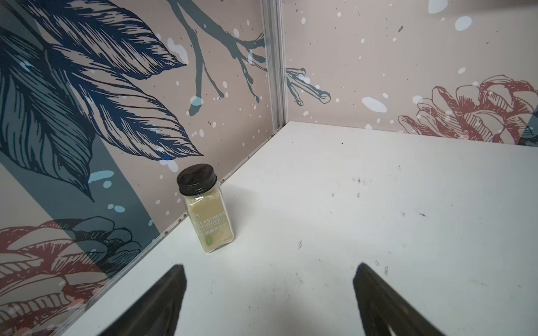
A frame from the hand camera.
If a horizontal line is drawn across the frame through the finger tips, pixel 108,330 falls below it.
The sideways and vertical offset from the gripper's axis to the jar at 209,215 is 67 mm left and 64 mm down.
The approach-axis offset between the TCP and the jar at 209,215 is 115 mm.
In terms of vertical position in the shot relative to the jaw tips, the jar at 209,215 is further up.
